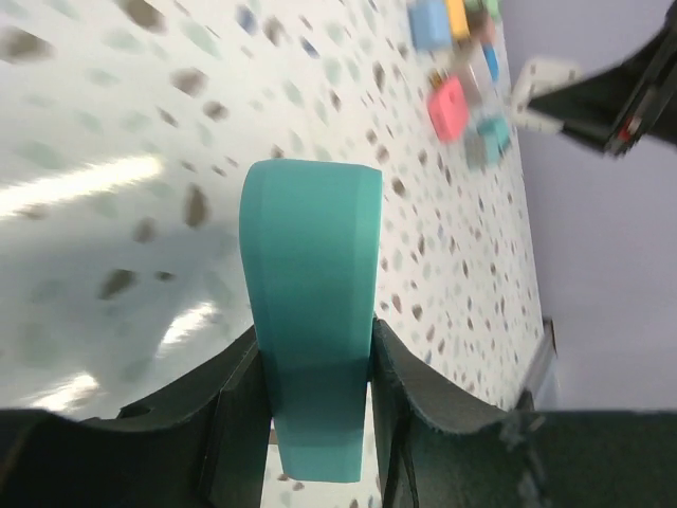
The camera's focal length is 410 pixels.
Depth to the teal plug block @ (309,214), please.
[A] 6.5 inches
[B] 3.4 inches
B
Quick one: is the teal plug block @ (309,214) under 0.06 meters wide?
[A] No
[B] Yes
B
